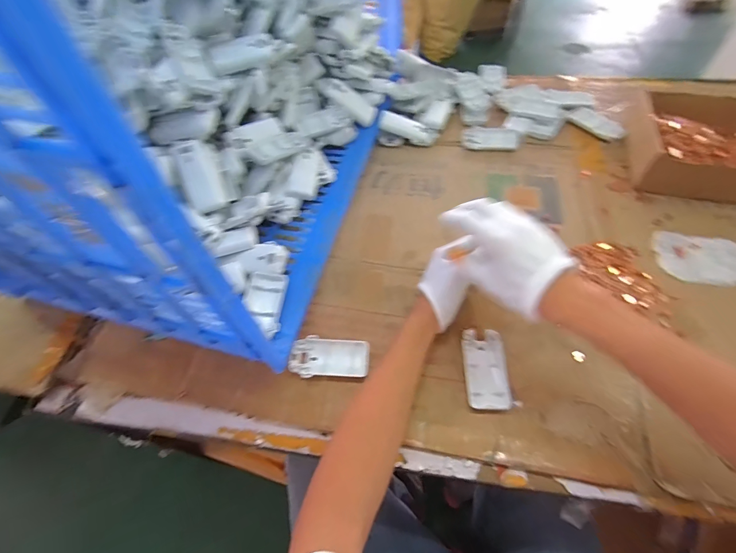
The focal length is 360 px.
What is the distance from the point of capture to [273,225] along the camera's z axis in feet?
1.742

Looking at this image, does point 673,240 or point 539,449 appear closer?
point 539,449

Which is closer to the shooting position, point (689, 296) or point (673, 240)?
point (689, 296)

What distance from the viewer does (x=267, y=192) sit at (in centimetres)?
52.8

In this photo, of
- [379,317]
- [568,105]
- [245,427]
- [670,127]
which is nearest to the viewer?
[245,427]

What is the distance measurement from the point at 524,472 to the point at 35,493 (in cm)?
165.2

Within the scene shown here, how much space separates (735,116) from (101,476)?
6.881 ft

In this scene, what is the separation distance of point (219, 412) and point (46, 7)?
514 millimetres

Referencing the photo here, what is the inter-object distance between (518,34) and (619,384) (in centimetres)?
202.9

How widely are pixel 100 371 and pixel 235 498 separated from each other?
669 mm

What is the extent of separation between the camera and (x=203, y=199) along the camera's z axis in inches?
18.38

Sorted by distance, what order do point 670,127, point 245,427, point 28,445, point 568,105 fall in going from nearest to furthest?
point 245,427
point 670,127
point 568,105
point 28,445

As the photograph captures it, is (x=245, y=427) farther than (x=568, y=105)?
No

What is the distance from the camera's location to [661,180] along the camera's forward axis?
1.863ft

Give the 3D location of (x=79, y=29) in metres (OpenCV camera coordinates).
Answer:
(-0.333, -0.284, 0.410)

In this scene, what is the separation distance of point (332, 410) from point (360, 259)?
0.696 ft

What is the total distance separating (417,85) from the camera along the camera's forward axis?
0.699m

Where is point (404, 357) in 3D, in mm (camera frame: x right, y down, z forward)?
(42, 94, 412)

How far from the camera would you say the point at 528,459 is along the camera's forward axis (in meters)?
0.382

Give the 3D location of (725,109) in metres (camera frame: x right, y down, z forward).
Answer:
(0.582, -0.272, 0.578)

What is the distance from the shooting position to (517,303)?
13.17 inches

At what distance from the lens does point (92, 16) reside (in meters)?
0.432

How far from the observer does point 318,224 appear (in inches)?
21.31
